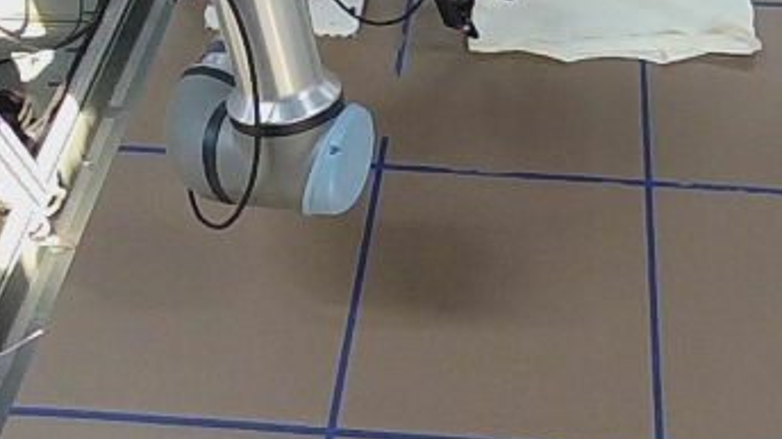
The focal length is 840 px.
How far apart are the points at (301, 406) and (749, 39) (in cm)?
90.9
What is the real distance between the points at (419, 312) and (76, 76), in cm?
165.8
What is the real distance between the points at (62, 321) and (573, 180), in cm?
72.2
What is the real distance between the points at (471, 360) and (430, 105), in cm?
43.5
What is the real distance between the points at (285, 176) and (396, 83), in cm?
53.3
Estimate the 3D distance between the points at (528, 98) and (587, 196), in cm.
20.5
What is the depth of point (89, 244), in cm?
117.1
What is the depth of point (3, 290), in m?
1.99
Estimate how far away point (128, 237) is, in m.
1.18
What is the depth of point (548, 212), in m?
1.20
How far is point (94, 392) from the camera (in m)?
1.05
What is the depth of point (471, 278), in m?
1.14
